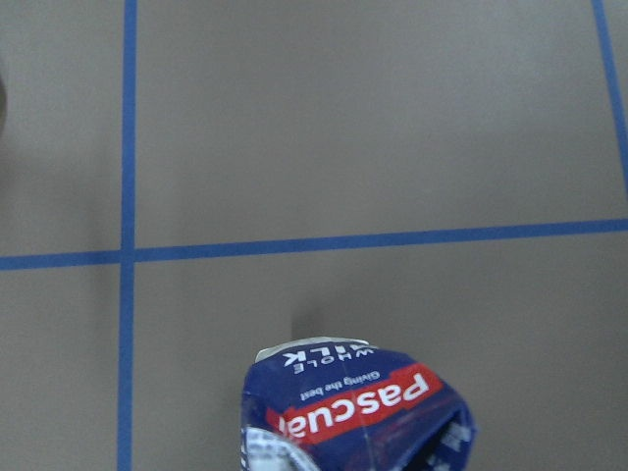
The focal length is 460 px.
what depth is the spot at pixel <563, 178> at
Tell me briefly.

36.9 cm or so.

How far off is the spot at pixel <176, 67> from whoever took this picture? Tell me briefly.

Somewhere near 36.7 cm.

Depth of the spot at pixel <500, 75> from the viewer? Tell me briefly.

38.2 cm or so.

Under 76 cm from the camera, the spot at pixel <466, 176>?

yes

